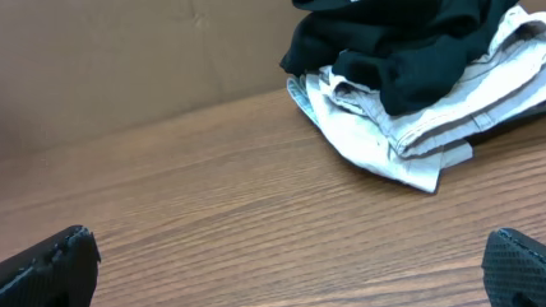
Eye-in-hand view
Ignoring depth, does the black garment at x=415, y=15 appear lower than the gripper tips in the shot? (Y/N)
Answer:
N.
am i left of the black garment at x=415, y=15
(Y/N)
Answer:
Y.
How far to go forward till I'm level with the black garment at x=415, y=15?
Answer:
Looks like 12.3 inches.
